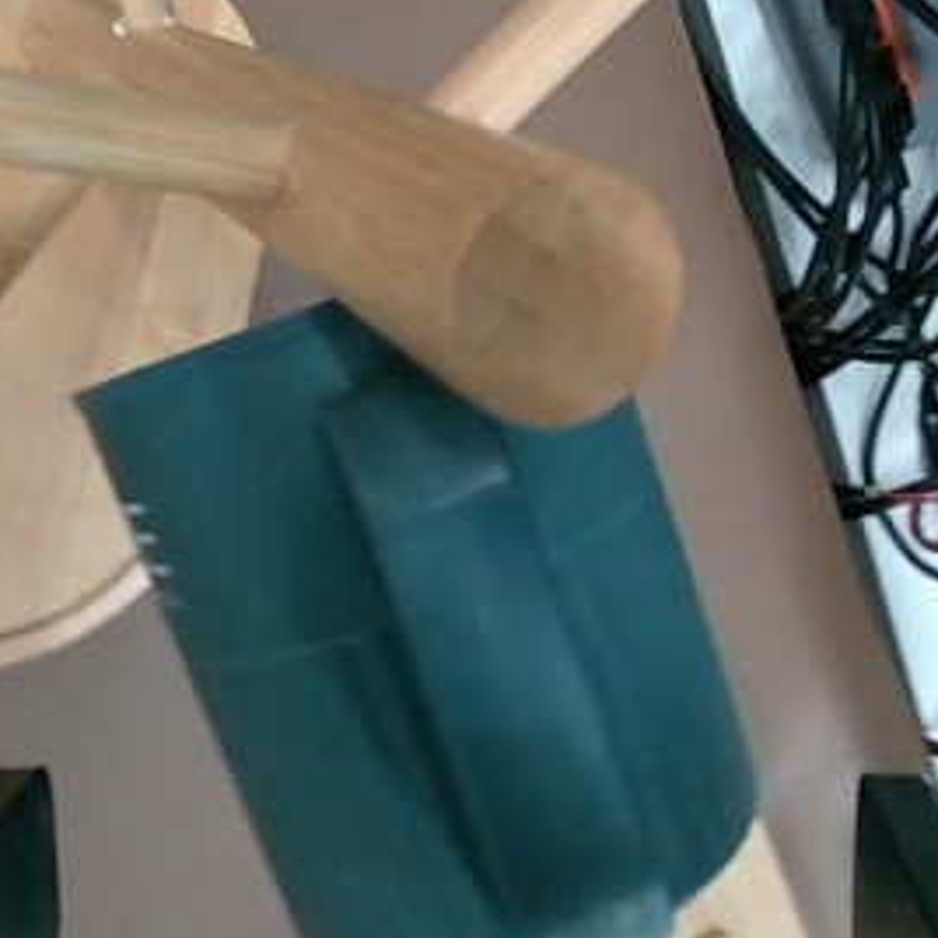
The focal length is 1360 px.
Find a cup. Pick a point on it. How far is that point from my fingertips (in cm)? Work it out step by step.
Where the fingertips would meet: pixel (454, 853), depth ~ 16.4 cm
Cup: pixel (432, 603), depth ~ 15.0 cm
Ahead = object depth - fingertip depth = 15.0 - 16.4 = -1.4 cm
Right of the fingertips ~ -0.2 cm
Down from the fingertips ~ -3.3 cm
Straight-line distance = sqrt(ahead**2 + right**2 + down**2) = sqrt((-1.4)**2 + (-0.2)**2 + (-3.3)**2) = 3.6 cm
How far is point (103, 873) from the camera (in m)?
0.444
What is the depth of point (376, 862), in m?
0.175
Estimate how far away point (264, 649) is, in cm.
17.8
